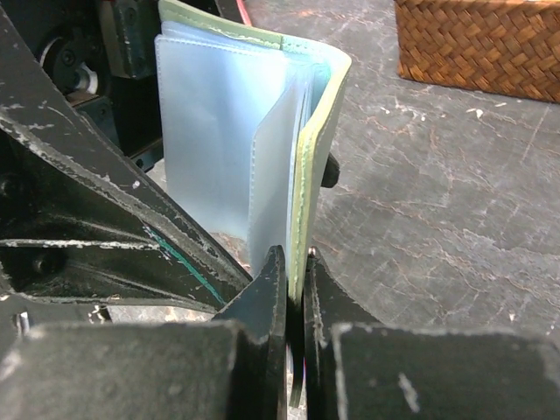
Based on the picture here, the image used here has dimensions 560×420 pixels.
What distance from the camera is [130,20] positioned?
14.7 centimetres

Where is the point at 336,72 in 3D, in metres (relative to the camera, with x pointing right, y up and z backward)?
(0.019, 0.045, -0.123)

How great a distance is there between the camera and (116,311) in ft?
1.028

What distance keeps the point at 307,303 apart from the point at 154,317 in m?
0.240

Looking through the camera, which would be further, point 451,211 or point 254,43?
point 451,211

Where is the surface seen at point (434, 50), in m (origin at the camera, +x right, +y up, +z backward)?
(0.121, 0.125, -0.288)

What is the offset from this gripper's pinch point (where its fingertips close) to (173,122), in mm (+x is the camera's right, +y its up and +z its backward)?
(-52, 55, -16)

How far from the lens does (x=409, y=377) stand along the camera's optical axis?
31mm

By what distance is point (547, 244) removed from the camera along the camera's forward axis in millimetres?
224

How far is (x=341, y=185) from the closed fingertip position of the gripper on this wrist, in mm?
159

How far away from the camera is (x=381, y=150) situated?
302 millimetres

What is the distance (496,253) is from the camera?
0.232 m

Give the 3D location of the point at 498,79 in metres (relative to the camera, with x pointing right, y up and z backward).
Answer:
(0.166, 0.099, -0.277)

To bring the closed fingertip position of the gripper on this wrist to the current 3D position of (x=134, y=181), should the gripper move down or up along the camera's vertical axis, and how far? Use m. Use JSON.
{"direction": "up", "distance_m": 0.025}

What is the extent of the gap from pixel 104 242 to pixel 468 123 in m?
0.274

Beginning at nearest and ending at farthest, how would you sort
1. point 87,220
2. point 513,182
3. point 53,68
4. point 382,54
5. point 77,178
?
1. point 77,178
2. point 87,220
3. point 53,68
4. point 513,182
5. point 382,54

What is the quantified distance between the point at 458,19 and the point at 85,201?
266 millimetres

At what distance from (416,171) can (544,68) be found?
0.359ft

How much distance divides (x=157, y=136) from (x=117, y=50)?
44 millimetres

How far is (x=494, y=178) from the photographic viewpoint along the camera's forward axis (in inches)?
10.11

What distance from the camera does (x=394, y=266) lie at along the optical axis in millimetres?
251

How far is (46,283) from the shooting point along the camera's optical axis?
5.02 inches

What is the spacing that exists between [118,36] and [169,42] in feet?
0.060

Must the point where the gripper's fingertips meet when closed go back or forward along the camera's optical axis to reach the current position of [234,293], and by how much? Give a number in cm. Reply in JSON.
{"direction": "back", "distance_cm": 3.6}

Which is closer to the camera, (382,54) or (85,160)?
(85,160)

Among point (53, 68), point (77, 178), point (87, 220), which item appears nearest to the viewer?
point (77, 178)

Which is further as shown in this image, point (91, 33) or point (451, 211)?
point (451, 211)
